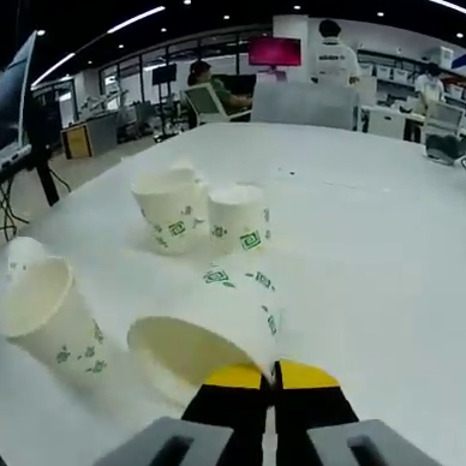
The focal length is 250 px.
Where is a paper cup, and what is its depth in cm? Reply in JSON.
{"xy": [239, 214], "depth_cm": 20.8}
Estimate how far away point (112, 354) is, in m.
0.168
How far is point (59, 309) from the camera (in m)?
0.108
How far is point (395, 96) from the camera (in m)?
3.886
